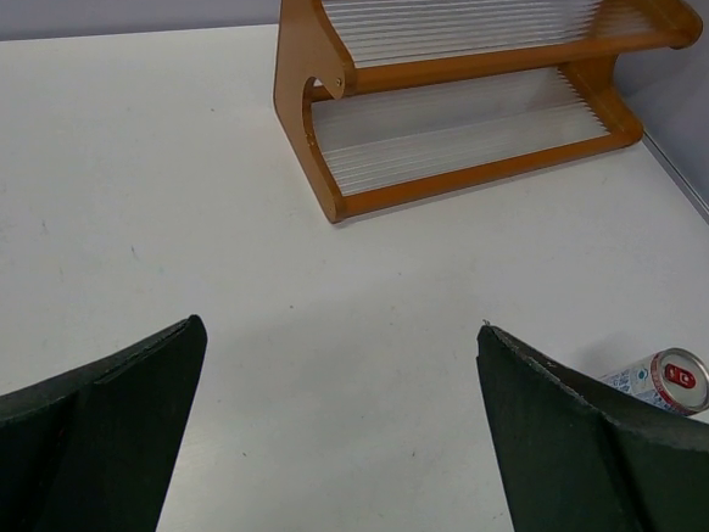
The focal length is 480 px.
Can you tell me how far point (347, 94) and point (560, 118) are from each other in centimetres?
43.0

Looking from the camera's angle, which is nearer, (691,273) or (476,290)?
(476,290)

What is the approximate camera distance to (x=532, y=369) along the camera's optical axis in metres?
0.104

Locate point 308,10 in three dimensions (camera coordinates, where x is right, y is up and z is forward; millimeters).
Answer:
(-40, 227, 426)

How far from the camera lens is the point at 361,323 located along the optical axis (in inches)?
18.85

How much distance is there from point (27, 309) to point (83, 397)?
410 millimetres

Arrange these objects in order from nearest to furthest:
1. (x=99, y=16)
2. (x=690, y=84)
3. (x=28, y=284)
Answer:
(x=28, y=284), (x=99, y=16), (x=690, y=84)

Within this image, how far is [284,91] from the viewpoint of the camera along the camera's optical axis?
21.22 inches

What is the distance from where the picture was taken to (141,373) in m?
0.107

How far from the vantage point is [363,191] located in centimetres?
55.9

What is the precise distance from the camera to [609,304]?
0.557 meters

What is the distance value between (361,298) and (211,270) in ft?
0.500

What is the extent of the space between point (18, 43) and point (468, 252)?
1.890 feet

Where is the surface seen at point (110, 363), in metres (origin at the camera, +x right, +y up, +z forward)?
(-0.054, -0.022, 0.105)

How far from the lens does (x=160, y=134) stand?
0.538 m

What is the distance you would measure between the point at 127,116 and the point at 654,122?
2.601ft

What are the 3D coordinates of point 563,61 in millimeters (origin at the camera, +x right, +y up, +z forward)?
(224, 220, 511)

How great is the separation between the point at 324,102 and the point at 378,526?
1.587 ft

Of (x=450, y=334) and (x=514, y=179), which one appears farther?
(x=514, y=179)

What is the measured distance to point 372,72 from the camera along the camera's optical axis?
0.419 meters

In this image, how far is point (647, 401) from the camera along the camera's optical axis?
0.374 metres

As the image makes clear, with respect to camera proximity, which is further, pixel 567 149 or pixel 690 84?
pixel 690 84

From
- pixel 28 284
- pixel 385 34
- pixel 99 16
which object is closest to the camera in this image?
pixel 28 284
